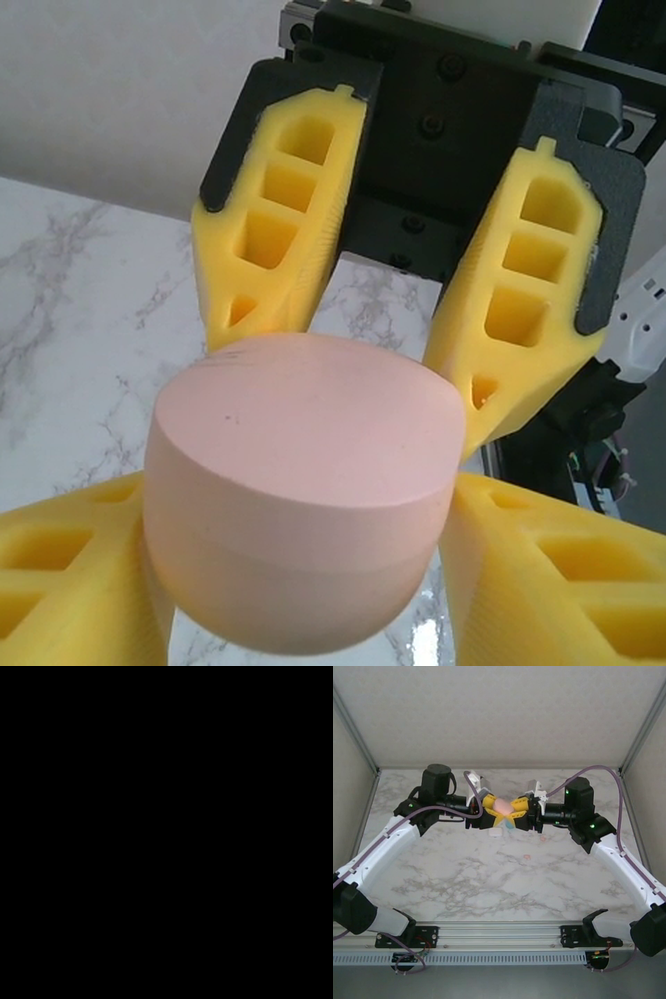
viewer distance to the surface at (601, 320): 9.7 cm
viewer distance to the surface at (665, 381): 69.8 cm
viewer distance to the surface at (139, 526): 6.8 cm
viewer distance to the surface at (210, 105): 66.1 cm
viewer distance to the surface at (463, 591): 7.5 cm
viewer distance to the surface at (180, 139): 69.4 cm
